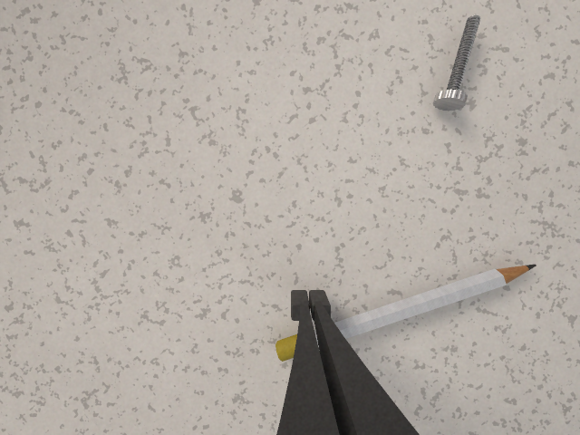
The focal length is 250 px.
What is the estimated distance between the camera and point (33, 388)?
0.145 meters

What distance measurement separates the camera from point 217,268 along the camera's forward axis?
5.51 inches

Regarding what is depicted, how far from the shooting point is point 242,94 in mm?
135

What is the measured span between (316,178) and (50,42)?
160 millimetres

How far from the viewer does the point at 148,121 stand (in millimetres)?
136

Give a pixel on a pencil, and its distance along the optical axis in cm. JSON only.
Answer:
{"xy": [414, 305], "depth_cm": 13.0}

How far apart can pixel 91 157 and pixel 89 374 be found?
0.123 metres

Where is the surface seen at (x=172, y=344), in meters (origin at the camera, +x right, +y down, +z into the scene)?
(-0.066, 0.072, 0.143)

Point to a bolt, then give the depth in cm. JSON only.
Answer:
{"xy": [452, 94], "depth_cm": 12.1}

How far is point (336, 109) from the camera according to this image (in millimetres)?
135

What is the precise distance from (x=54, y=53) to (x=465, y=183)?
0.231 metres

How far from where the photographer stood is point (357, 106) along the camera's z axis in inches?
5.31

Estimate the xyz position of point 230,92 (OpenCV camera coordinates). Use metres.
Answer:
(-0.032, -0.067, 0.135)

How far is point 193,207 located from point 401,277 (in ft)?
0.395

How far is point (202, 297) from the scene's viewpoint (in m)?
0.141

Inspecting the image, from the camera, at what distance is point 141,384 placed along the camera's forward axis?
0.472 feet
